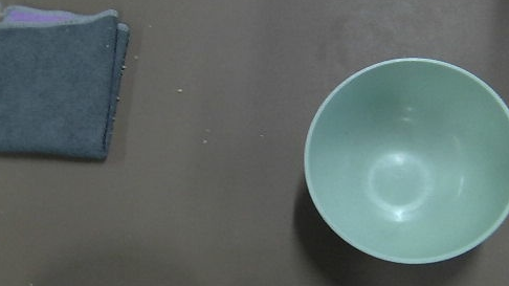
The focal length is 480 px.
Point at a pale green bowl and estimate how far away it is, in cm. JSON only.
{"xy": [416, 154], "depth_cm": 35.8}
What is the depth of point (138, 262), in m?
0.38
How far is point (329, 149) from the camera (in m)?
0.34
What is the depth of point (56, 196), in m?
0.40
